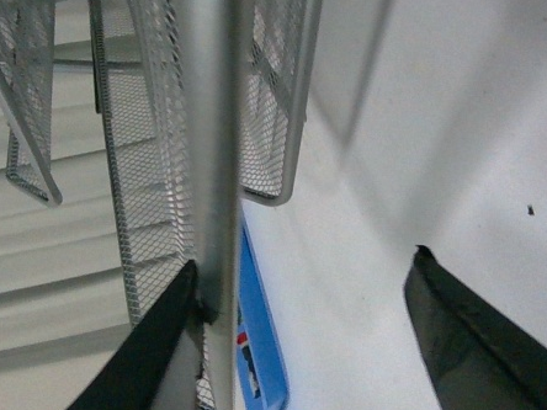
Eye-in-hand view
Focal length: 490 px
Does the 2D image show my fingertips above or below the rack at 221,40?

below

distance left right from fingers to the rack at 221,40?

11mm to the left

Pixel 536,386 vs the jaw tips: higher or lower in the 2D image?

lower

